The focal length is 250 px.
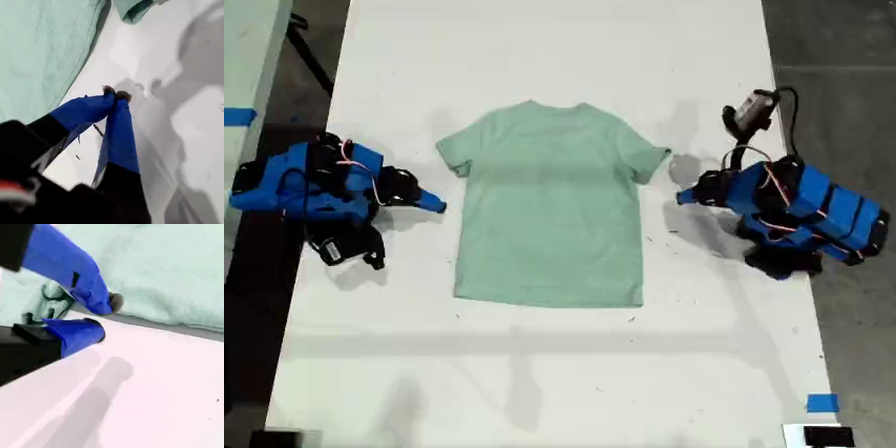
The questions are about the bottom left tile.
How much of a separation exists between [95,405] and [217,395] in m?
0.059

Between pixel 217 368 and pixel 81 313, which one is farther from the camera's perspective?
pixel 81 313

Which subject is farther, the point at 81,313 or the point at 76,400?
the point at 81,313

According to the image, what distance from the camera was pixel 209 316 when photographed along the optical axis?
0.131m

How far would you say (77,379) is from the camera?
148mm

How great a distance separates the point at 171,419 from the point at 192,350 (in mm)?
40

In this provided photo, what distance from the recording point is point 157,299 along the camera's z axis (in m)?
0.157

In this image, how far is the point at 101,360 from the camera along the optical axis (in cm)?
15.0

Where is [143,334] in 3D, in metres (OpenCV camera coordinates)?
(0.019, -0.001, 0.150)

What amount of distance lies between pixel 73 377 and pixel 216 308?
90mm

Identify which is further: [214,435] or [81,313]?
[81,313]

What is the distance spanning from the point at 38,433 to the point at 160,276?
0.126 metres

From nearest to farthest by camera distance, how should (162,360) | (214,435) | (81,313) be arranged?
(214,435), (162,360), (81,313)

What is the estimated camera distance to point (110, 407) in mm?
125

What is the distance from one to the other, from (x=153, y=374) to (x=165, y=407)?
21 mm

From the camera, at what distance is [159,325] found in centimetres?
15.0

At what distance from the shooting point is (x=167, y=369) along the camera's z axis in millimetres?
125

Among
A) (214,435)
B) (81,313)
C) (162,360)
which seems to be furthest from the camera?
(81,313)

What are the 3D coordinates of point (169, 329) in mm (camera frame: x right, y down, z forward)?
(33, -4, 144)

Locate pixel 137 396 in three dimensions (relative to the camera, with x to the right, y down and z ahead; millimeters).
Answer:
(12, 32, 122)

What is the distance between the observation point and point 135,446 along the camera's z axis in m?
0.106

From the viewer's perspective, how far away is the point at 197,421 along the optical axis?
10.2 centimetres

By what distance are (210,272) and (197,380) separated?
0.078 meters
